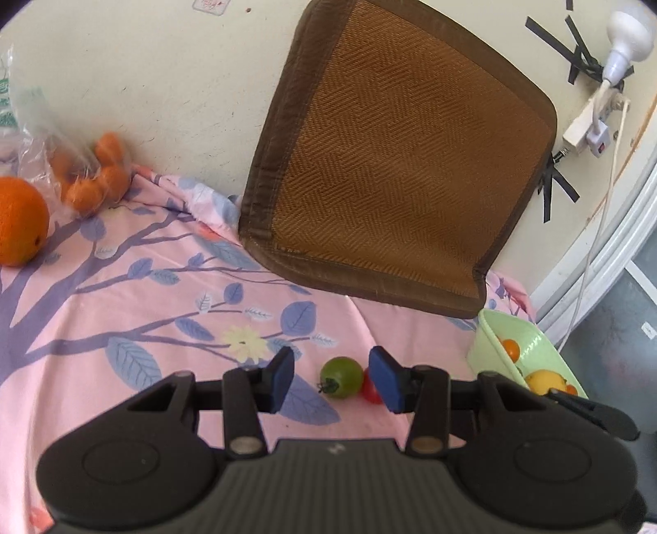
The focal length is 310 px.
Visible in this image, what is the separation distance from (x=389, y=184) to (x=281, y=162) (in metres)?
0.12

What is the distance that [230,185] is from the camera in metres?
0.32

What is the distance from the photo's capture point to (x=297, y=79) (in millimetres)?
247

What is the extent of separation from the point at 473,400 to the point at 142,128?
1.165 feet

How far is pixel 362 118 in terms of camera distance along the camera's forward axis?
286 mm

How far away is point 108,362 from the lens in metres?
0.13

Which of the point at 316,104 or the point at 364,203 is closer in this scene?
the point at 316,104

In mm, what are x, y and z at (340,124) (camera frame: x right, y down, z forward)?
(4, -163, 286)

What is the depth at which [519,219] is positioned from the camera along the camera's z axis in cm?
41.5

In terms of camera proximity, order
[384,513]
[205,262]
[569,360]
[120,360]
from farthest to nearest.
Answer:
1. [569,360]
2. [205,262]
3. [120,360]
4. [384,513]

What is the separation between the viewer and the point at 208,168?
297mm

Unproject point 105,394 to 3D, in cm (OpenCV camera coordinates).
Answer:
(-12.2, 5.9, 11.9)

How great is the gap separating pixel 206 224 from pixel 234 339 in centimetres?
14.3

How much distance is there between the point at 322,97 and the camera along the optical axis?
0.26 metres

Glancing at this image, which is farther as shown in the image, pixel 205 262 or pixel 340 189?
pixel 340 189

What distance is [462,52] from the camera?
24.2 cm

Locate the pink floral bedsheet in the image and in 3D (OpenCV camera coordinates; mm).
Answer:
(103, 312), at (-150, 19, 153)

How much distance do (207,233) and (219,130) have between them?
0.11m
